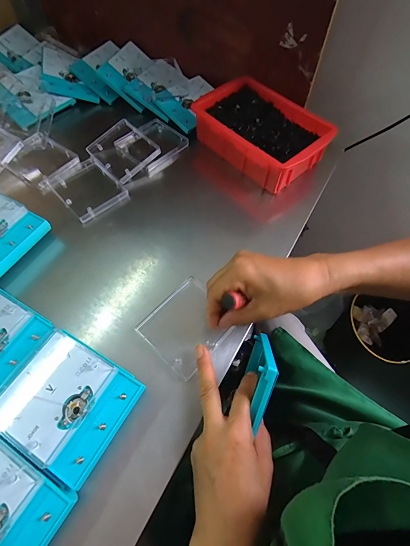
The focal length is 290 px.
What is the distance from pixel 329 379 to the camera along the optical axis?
53.4cm

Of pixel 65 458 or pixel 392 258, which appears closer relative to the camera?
pixel 65 458

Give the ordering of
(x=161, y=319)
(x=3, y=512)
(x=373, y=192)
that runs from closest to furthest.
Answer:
1. (x=3, y=512)
2. (x=161, y=319)
3. (x=373, y=192)

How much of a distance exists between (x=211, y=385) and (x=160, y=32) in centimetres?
59.4

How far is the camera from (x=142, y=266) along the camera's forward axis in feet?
1.273

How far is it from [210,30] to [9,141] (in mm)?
367

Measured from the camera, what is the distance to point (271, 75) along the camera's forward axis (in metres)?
0.479

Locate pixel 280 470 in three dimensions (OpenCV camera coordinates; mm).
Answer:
(93, 245, 363)

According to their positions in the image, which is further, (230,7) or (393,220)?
(393,220)

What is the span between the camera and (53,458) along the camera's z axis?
25.5 cm

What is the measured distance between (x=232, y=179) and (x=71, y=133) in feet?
1.098

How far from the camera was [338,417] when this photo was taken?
47.1 centimetres

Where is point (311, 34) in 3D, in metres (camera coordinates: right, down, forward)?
(0.149, -0.335, 0.410)

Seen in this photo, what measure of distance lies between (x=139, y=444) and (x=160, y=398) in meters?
0.046

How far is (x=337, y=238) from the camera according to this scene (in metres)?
0.905

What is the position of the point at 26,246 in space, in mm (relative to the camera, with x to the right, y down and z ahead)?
(-230, -34, 377)

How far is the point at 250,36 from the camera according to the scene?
450mm

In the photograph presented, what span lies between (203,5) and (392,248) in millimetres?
458

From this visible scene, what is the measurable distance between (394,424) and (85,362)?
45.2 centimetres

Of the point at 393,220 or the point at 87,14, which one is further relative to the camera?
the point at 393,220

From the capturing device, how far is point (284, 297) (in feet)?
0.881

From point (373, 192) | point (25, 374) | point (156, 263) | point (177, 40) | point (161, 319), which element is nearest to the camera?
point (25, 374)

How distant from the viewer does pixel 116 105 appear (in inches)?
21.90
